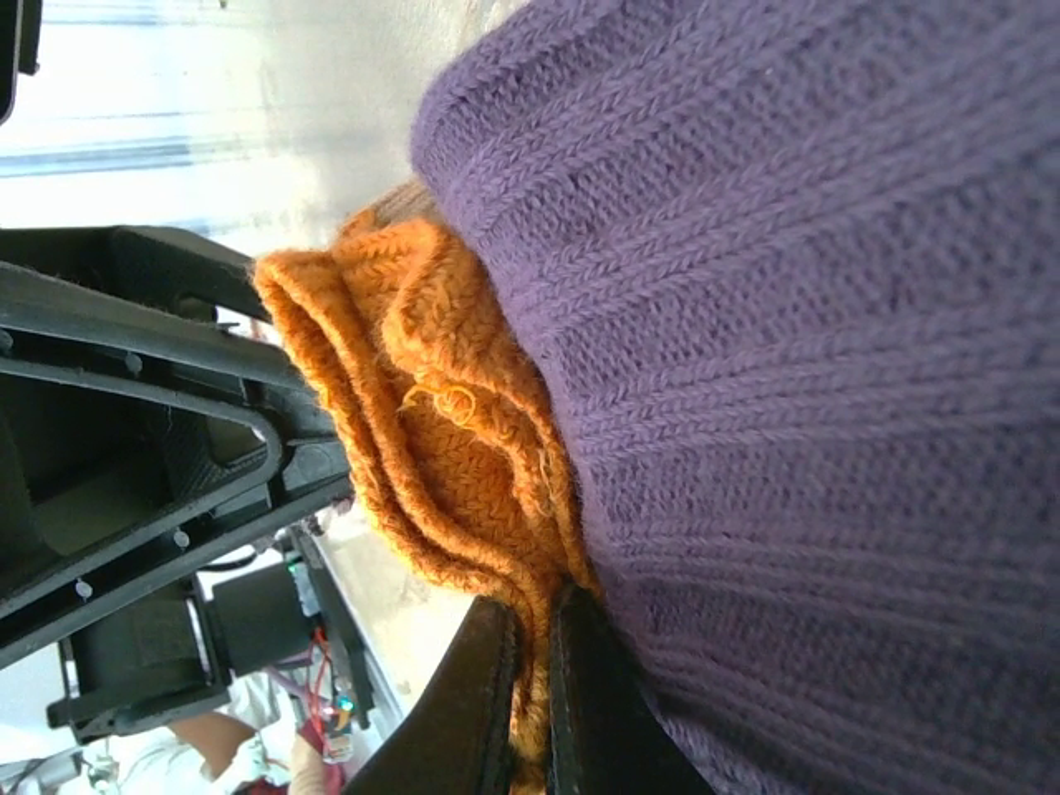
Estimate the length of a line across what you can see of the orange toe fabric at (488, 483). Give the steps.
Real span: about 2.6 cm
Edge pixels: (382, 535), (564, 447)
Span in pixels = sqrt((564 - 382)^2 + (535 - 447)^2) = 202 px
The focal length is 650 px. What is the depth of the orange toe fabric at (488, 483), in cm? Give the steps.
Distance from the camera = focal length * real span / span in pixels = 650 * 2.6 / 202 = 8.4 cm
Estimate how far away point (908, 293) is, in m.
0.048
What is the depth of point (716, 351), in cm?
6.1
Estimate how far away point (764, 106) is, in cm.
5.3
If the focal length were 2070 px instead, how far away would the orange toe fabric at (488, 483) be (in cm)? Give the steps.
Distance from the camera = focal length * real span / span in pixels = 2070 * 2.6 / 202 = 26.6 cm
